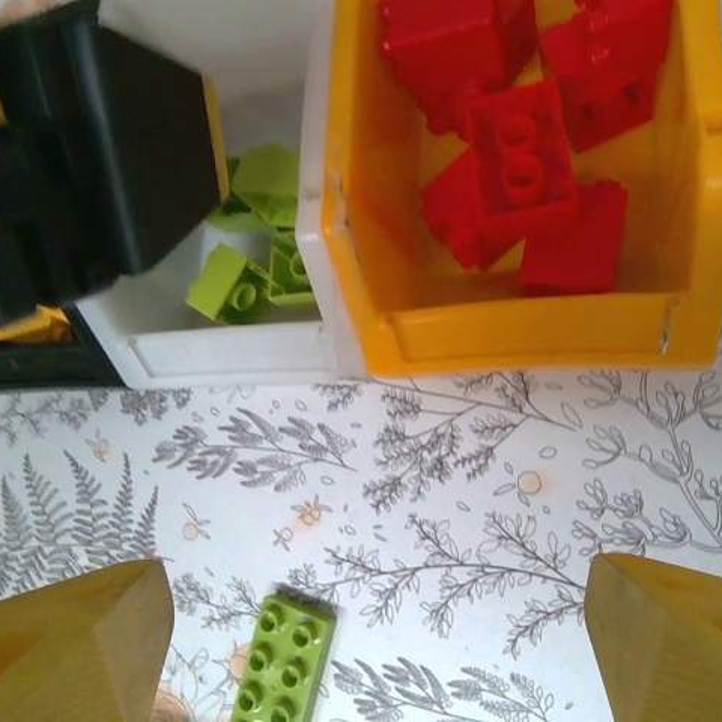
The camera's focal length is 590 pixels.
Measured against the claw, the long green lego @ (285, 662) lies left.
The separation between the fingertips and the orange container @ (533, 339) measures 128 mm.
Ignoring sideways offset, the long green lego @ (285, 662) is ahead of the fingertips along the gripper's axis by 95 mm.
In this camera frame, the fingers aim at the long green lego @ (285, 662) once they move down.
